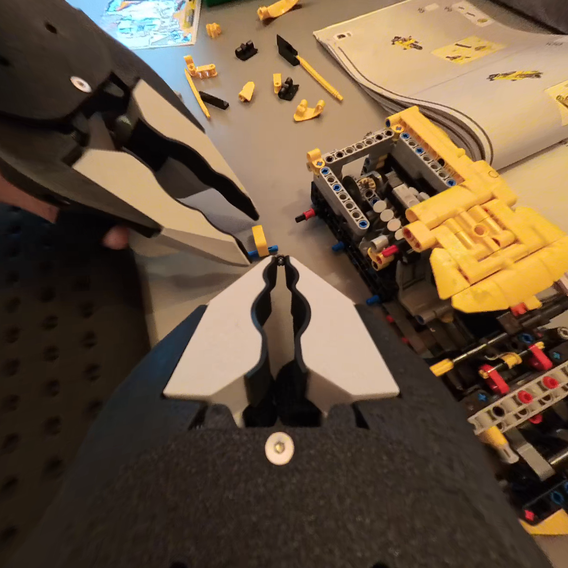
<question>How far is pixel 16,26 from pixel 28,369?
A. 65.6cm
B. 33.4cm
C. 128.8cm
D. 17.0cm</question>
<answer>D.</answer>
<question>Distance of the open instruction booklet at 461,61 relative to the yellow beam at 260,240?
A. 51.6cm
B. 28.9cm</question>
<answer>B.</answer>
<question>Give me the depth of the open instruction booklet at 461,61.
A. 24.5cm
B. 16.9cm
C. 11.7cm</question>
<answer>A.</answer>
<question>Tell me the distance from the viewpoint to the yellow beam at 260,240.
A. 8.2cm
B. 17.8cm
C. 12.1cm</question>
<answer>B.</answer>
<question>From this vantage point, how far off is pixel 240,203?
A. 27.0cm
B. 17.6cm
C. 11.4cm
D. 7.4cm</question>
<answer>B.</answer>
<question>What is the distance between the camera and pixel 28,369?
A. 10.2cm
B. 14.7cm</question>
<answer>B.</answer>
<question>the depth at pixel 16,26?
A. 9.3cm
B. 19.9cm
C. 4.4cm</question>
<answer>A.</answer>
